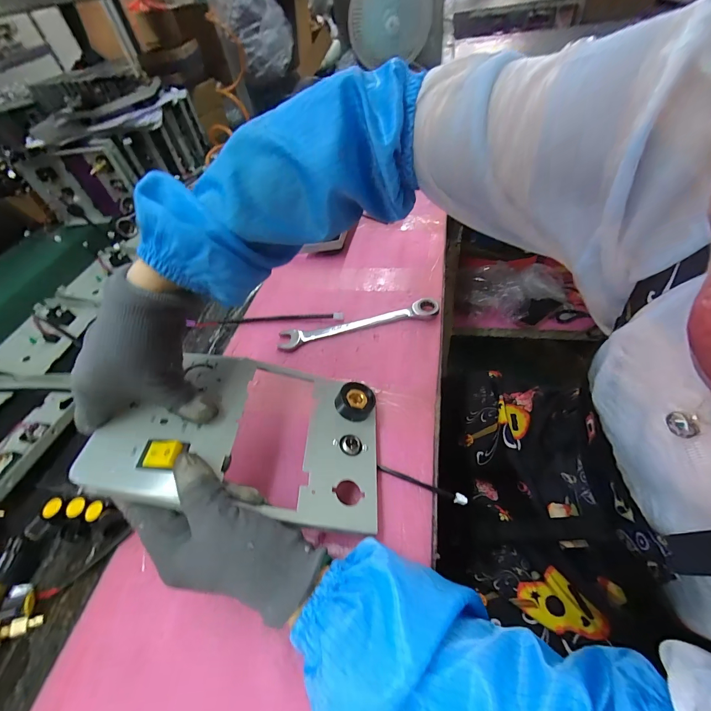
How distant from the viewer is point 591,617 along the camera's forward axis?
13.68 inches

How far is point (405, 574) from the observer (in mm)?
217

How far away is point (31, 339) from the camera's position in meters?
0.490

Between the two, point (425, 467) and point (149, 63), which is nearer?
point (425, 467)

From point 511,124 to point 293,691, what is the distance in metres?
0.412

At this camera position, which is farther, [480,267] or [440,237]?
[480,267]

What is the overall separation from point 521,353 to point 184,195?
3.911ft

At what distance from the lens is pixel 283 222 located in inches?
9.69

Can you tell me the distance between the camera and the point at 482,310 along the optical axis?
0.953 metres

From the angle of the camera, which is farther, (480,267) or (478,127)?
(480,267)

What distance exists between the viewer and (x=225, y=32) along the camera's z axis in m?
0.787

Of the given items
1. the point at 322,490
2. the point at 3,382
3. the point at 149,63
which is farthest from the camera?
the point at 149,63

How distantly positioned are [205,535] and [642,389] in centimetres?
29.1

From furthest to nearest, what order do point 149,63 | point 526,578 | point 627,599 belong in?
point 149,63 → point 526,578 → point 627,599

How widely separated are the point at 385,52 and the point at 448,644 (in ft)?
4.326

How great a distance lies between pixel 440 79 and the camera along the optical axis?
0.228m

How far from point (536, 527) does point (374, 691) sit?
30.2 cm

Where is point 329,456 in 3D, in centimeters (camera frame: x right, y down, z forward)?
(-2.4, 9.1, 30.3)

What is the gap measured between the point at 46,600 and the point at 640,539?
467mm

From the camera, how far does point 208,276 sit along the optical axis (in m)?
0.226

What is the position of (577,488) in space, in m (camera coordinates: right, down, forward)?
(0.243, 0.146, 0.372)

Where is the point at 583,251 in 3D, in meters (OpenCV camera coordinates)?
(0.163, -0.075, 0.243)

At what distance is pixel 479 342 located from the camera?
122.3cm
